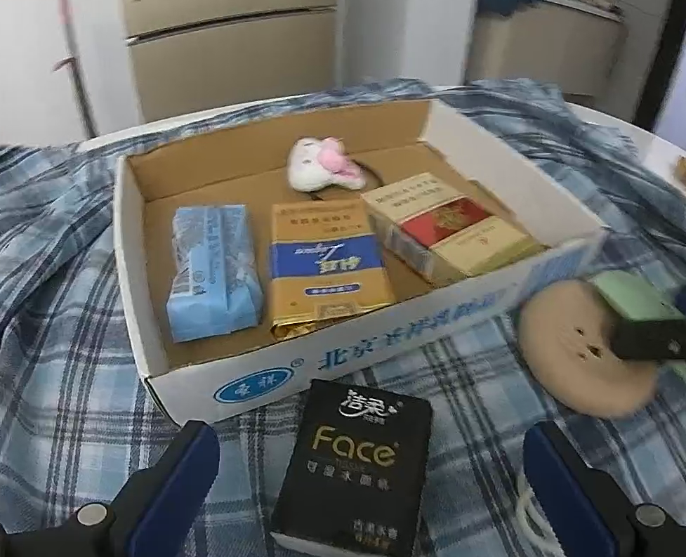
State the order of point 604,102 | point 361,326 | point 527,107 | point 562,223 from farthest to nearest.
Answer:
point 604,102, point 527,107, point 562,223, point 361,326

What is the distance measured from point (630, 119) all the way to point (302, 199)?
2.070 m

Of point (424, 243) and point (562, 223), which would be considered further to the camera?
point (562, 223)

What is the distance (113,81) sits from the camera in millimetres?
1242

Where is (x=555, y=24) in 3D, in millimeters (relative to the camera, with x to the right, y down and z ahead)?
(734, -927, 1216)

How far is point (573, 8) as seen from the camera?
1.175 metres

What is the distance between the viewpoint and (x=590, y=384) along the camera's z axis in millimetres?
164

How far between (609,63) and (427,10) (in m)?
0.949

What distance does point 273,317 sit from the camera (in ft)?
0.600

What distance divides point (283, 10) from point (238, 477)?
1.063 metres

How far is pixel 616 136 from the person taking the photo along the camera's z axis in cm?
33.6

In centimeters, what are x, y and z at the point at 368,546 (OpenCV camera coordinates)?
(0.7, 8.3, 11.5)

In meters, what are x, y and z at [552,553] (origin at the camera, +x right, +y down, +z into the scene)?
(0.078, 0.103, 0.124)

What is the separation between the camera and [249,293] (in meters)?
0.192

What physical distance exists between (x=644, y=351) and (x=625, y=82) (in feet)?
6.785

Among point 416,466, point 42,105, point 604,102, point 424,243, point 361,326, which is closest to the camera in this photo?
point 416,466

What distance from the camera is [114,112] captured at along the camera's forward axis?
1.317 meters

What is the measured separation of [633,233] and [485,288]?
7.32 inches

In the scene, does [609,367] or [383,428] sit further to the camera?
[609,367]

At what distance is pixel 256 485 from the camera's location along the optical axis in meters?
0.147

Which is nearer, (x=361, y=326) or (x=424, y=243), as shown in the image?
(x=361, y=326)

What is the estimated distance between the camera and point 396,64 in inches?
49.29

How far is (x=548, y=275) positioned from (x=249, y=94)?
3.324ft
